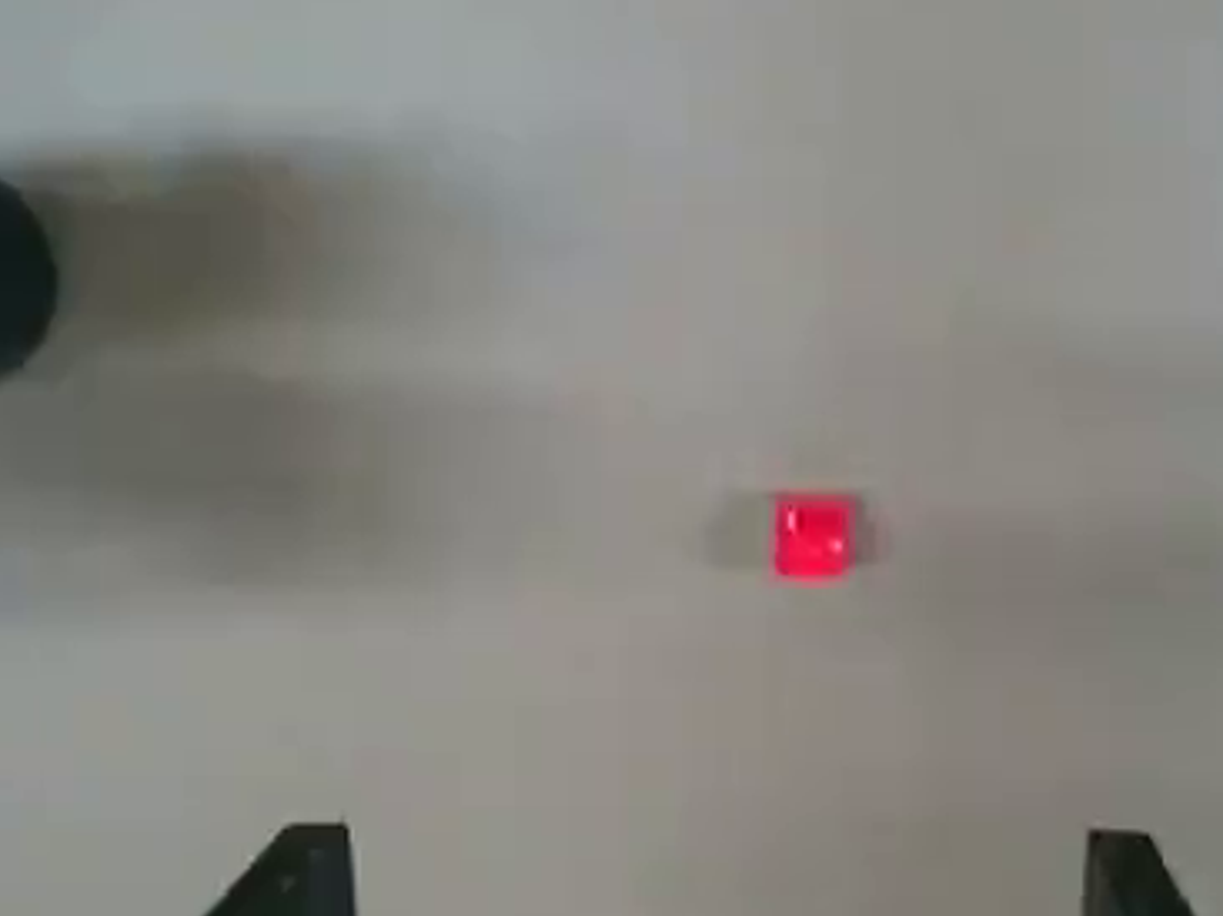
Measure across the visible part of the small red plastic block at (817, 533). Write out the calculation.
Real span ~ 3.6 cm
Edges: (817, 496), (817, 580)
Span in the image = 580 - 496 = 84 px
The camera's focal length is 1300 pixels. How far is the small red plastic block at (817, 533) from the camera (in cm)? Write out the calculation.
Depth = focal length * real span / span in the image = 1300 * 3.6 / 84 = 55.7 cm
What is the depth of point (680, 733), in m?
0.588
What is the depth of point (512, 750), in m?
0.588
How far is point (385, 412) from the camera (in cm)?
56.8
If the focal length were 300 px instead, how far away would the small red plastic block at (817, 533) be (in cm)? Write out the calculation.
Depth = focal length * real span / span in the image = 300 * 3.6 / 84 = 12.9 cm
